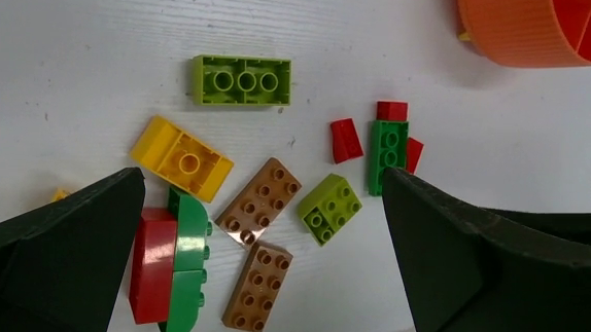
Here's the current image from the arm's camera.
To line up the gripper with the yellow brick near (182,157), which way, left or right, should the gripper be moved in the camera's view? left
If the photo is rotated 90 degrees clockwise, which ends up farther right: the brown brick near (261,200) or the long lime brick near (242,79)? the long lime brick
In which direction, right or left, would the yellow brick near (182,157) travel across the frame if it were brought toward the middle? right
